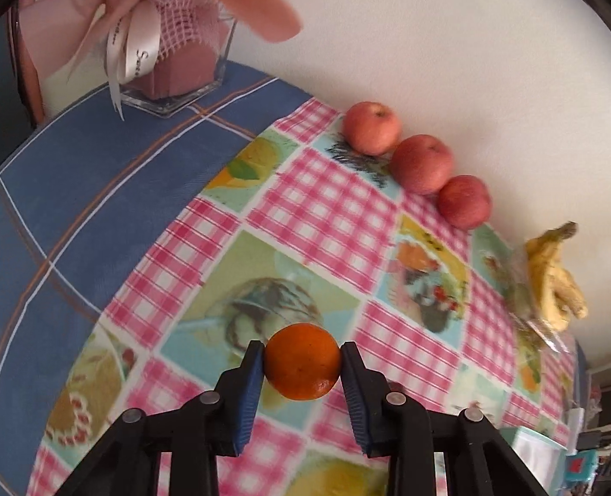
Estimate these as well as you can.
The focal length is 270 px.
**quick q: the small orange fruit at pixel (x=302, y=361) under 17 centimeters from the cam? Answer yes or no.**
yes

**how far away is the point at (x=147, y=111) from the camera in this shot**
24.3 centimeters

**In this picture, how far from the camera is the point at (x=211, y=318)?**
17.1 centimeters

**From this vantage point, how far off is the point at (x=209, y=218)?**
20.6 centimeters

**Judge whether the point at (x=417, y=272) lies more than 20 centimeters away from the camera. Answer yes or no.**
yes

